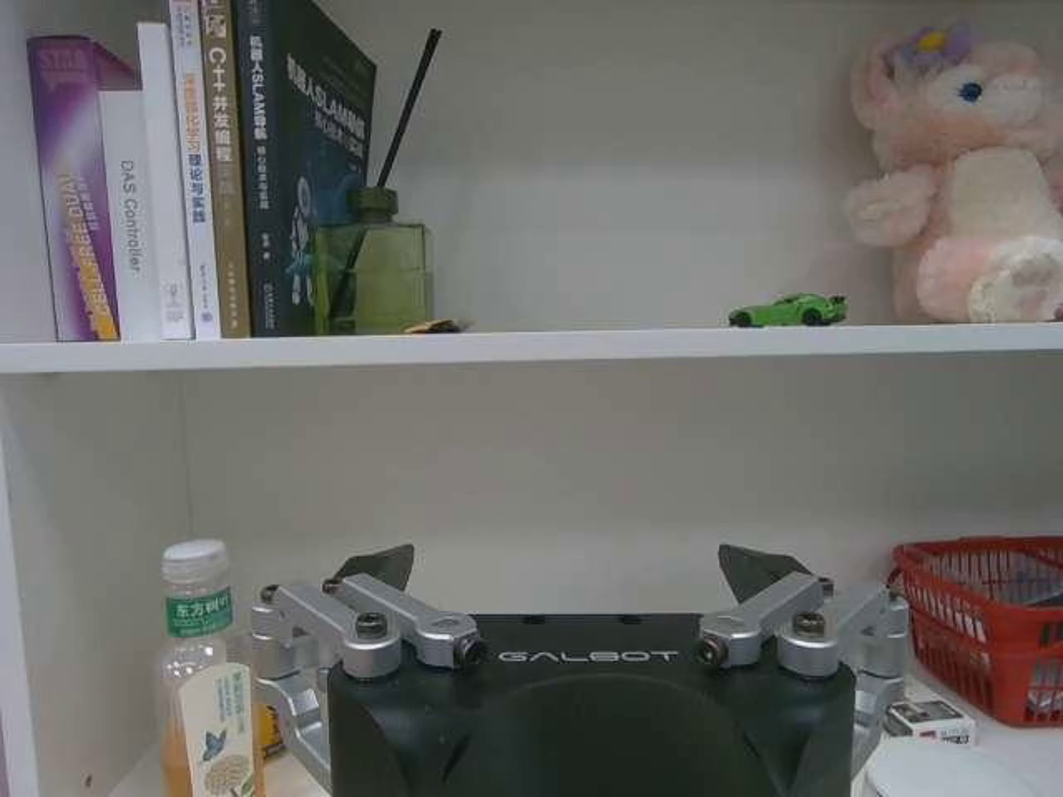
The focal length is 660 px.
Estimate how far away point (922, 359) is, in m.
0.69
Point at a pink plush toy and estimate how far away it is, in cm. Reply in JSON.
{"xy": [965, 120], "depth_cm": 55.1}
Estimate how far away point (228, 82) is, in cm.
43.8
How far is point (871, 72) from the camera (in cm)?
60.3
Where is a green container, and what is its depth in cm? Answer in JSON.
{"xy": [371, 264], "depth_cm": 51.7}
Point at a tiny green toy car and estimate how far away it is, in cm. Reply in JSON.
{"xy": [803, 308], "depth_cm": 46.5}
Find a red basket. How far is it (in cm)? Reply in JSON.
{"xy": [994, 631], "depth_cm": 55.0}
